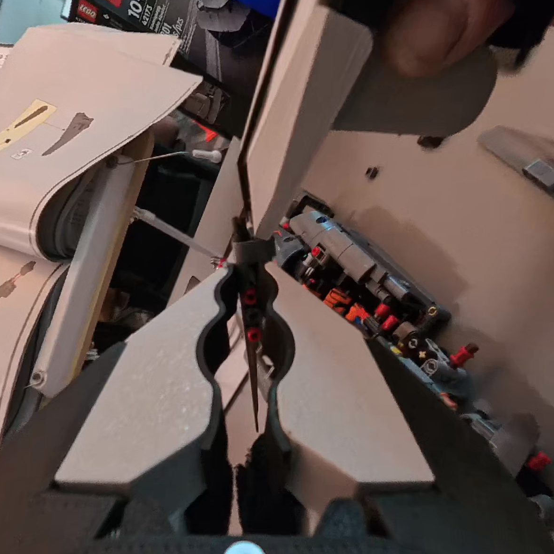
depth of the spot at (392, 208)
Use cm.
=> about 28.8 cm
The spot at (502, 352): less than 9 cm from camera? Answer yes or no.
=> no
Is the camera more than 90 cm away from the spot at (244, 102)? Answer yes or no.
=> no
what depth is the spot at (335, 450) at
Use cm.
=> about 6.7 cm
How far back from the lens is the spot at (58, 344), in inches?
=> about 11.3 in
